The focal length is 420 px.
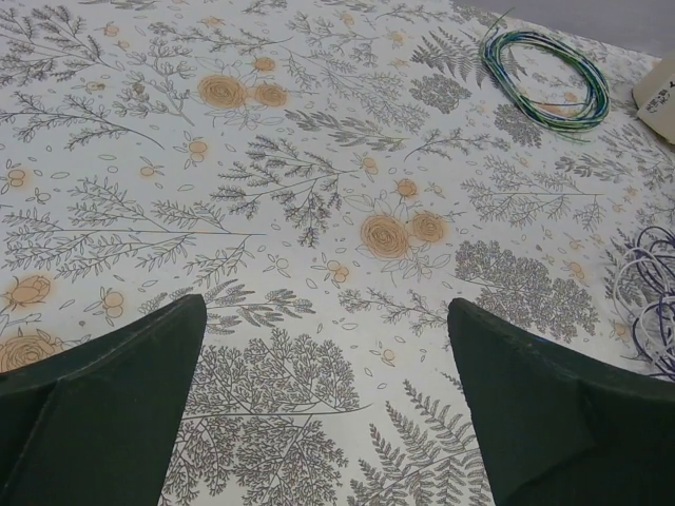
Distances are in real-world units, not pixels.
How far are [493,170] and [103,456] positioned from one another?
0.387 metres

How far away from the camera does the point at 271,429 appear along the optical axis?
0.235 metres

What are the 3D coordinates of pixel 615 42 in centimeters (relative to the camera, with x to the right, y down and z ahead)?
(43.1, -32.2, 61.5)

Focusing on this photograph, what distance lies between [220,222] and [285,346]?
0.097 m

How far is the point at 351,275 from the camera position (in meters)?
0.296

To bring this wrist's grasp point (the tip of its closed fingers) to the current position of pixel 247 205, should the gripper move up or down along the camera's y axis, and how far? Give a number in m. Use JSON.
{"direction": "up", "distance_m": 0.056}

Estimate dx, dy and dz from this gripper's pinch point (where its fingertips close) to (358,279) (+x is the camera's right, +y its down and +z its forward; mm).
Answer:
(22, -2, 147)

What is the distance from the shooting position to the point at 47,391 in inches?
2.67

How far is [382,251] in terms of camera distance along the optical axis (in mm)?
313

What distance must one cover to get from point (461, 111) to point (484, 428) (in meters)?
0.376

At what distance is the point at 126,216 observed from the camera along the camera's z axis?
27.2 cm

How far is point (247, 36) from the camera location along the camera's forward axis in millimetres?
387

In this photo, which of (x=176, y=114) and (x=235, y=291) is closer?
(x=235, y=291)

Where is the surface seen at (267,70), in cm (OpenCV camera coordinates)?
(-5.6, -16.9, 37.3)

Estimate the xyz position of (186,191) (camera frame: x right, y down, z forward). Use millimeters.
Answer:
(-101, -46, 293)

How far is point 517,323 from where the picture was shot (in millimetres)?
315

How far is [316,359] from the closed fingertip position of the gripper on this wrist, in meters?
0.121

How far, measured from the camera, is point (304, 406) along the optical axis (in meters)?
0.246

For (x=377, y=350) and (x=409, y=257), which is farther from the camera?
(x=409, y=257)

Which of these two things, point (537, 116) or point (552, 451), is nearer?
point (552, 451)

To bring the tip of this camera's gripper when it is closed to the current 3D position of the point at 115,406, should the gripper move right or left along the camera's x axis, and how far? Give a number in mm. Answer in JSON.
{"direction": "left", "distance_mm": 45}

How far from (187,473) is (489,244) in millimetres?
276

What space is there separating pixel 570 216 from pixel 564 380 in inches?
14.48

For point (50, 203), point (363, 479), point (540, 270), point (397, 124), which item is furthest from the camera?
point (397, 124)

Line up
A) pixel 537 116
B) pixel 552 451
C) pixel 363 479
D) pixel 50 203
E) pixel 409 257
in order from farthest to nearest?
pixel 537 116, pixel 409 257, pixel 50 203, pixel 363 479, pixel 552 451

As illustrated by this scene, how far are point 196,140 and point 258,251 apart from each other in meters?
0.105

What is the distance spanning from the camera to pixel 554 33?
558 mm
